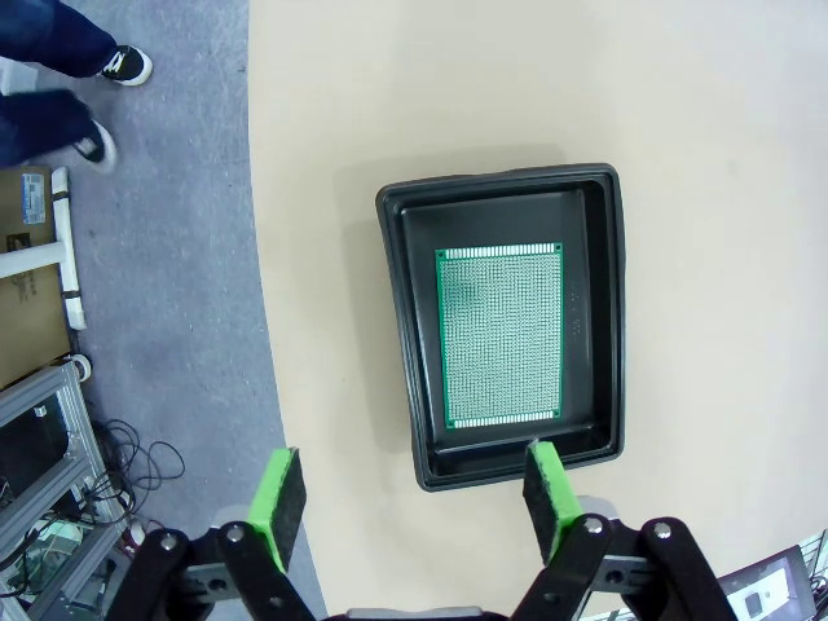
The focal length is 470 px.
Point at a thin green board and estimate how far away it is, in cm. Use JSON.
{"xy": [498, 291], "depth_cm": 28.4}
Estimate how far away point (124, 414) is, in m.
1.233
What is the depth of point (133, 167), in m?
1.045
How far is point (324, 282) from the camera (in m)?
0.283
